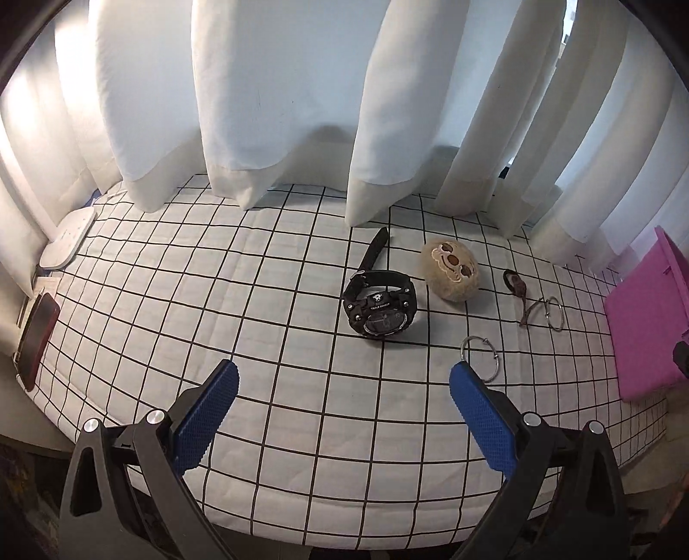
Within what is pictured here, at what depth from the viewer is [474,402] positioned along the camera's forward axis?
84mm

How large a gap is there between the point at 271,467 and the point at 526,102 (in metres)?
0.461

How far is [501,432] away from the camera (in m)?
0.064

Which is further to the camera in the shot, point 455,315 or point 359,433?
point 455,315

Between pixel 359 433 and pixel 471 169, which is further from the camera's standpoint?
pixel 471 169

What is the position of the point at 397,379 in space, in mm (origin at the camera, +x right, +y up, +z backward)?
(49, -86, -236)

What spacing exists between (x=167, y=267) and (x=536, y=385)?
472mm

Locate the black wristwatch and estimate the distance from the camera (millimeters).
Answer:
(380,304), 214 millimeters

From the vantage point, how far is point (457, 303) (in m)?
0.283

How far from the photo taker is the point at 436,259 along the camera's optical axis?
26.6cm

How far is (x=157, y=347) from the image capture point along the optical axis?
0.226 m

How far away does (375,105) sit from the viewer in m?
0.202

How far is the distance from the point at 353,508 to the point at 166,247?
367mm

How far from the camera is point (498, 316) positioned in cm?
27.8

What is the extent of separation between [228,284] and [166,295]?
8.2 centimetres

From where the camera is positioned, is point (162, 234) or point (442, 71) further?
point (162, 234)

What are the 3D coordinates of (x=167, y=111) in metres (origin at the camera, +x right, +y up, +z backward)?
(-0.248, 0.247, -0.244)

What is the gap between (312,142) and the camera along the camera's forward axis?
0.319 metres
